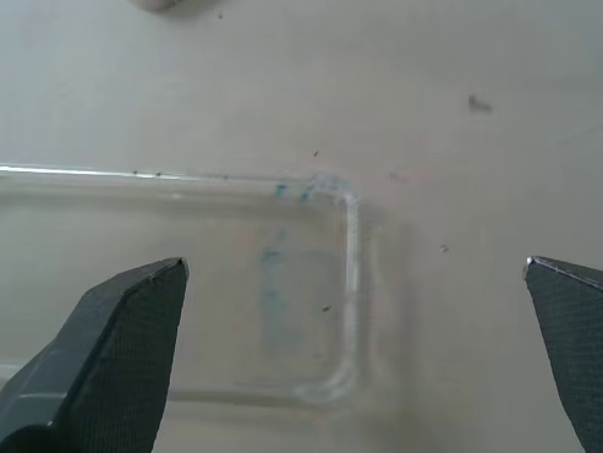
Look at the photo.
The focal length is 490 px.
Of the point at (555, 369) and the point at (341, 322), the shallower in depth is the point at (555, 369).
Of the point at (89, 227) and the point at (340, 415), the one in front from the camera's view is the point at (340, 415).
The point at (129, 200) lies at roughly 6 inches from the camera.
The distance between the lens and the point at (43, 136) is 6 inches.
